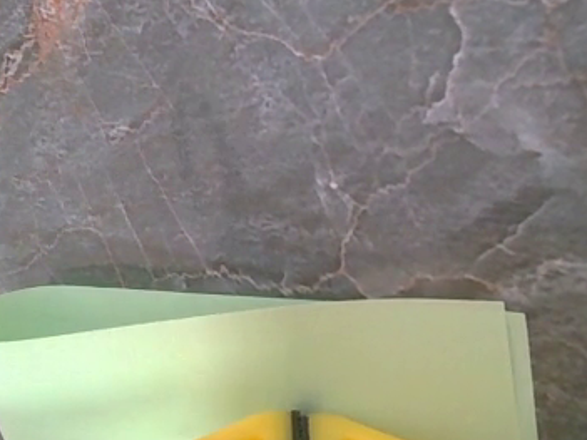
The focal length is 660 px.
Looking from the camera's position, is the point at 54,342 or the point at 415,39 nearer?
the point at 415,39

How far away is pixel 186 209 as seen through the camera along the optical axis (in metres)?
0.095

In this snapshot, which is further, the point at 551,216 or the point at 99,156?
the point at 99,156

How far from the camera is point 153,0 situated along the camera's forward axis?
8.8 cm

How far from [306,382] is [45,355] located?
44 millimetres

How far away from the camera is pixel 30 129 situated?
109 millimetres

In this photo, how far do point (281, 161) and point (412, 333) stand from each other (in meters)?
0.027

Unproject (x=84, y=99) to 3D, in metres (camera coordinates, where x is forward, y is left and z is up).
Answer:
(0.100, 0.032, 0.019)

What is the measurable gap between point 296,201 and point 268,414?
0.028 metres

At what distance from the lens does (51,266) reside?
11.6 centimetres

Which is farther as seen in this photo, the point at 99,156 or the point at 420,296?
the point at 99,156

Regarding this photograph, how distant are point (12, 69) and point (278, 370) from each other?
0.216 ft

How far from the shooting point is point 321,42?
0.077 metres

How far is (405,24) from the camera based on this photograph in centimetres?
7.1

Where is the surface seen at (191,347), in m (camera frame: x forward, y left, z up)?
(0.094, 0.014, -0.018)

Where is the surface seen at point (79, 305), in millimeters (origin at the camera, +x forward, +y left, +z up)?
(106, 34, -14)

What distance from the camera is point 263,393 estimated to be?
0.302 feet

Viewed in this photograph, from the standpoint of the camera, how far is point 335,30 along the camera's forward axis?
0.248ft

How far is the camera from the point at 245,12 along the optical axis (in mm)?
81
